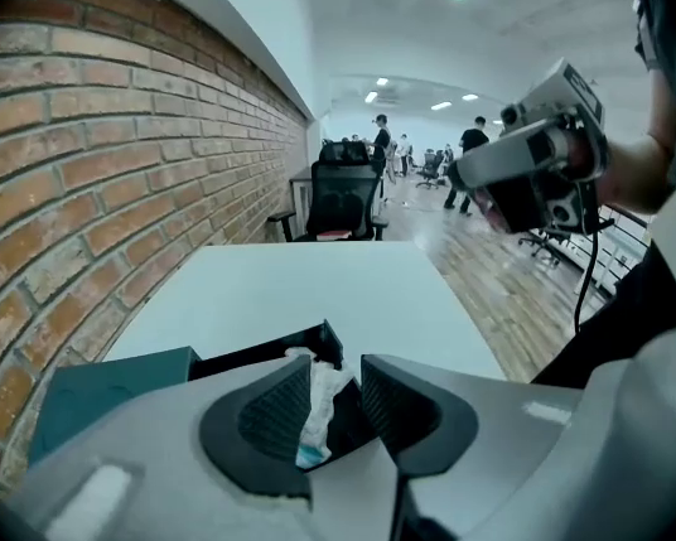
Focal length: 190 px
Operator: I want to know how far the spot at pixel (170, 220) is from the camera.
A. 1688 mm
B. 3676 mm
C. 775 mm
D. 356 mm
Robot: D
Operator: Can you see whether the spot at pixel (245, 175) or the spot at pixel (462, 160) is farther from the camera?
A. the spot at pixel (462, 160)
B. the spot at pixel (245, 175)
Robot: B
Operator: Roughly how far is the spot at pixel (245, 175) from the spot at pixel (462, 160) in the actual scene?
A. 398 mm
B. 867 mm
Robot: B
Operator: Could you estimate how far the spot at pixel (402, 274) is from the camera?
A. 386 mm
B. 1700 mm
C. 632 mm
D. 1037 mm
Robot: A
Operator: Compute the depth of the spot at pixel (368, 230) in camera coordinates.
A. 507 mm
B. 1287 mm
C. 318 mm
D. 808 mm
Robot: B
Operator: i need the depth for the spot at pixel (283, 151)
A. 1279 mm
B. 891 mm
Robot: A
